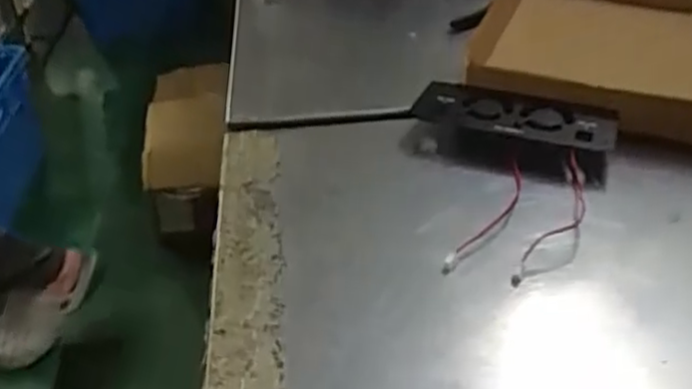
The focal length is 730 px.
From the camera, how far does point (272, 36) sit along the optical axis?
863mm

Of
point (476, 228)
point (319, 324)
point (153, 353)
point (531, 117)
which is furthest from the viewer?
point (153, 353)

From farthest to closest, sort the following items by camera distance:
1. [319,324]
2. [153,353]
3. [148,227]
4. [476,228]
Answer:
[148,227]
[153,353]
[476,228]
[319,324]

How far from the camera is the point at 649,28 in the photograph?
26.62 inches

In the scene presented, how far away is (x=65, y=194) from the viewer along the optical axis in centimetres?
180.3

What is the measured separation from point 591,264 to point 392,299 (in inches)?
4.65

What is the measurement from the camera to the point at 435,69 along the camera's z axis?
694mm

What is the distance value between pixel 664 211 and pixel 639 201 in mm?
17

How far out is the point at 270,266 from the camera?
433 mm

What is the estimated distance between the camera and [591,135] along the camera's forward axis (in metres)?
0.50

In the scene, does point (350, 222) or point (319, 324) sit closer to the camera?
point (319, 324)

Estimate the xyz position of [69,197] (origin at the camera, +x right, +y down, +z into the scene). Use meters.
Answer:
(-0.680, 0.009, 1.797)

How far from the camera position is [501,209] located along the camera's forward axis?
1.539ft

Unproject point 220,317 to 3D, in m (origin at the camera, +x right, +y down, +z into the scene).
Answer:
(-0.069, 0.068, 0.402)

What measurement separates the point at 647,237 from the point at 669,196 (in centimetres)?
4.3

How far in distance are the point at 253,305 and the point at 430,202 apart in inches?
5.68

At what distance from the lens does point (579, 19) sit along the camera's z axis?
690 mm

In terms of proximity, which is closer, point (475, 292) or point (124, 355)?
point (475, 292)

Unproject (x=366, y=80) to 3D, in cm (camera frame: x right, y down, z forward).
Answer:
(2.1, -11.8, 75.5)

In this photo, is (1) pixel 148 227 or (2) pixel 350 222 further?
(1) pixel 148 227

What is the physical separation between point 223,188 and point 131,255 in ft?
4.31

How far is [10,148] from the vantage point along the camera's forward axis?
1806mm

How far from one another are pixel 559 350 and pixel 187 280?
4.606 ft
